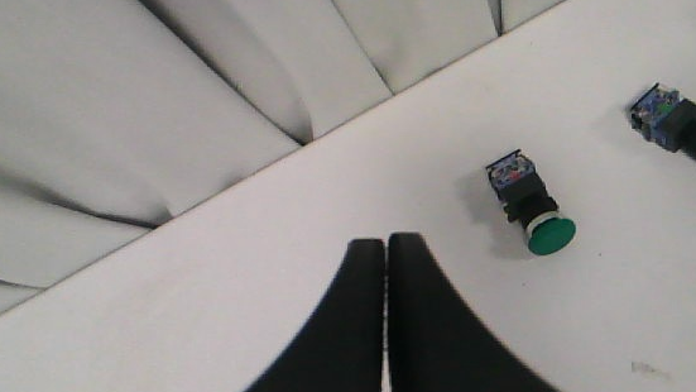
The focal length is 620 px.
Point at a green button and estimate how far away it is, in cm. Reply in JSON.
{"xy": [555, 233], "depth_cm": 44.2}
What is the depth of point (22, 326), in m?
0.584
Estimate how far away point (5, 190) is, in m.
0.466
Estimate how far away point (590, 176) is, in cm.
48.1
